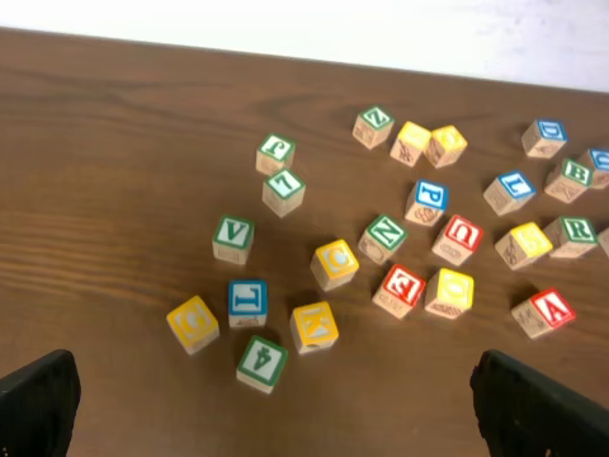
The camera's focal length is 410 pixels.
Prompt: During a right-to-left gripper sweep in the camera's view, is the blue-faced cube seen at (428, 198) reached after or before the gripper's present spot?
Options: after | before
Response: before

Prompt: A gripper sweeps horizontally across the image from the right edge to the left edge. Which does it pass first, the blue-faced cube seen at (428, 198) or the yellow block seen at (335, 255)?
Options: the yellow block | the blue-faced cube
Response: the blue-faced cube

